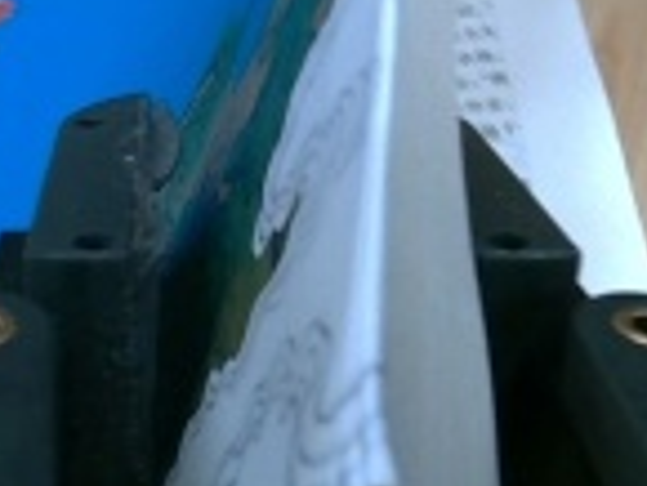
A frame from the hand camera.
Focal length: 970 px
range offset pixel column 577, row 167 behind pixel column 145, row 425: 5 inches
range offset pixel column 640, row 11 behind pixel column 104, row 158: 5 inches
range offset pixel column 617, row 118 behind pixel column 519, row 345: 5 inches
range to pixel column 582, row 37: 9 inches
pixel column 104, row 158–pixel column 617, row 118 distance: 6 inches
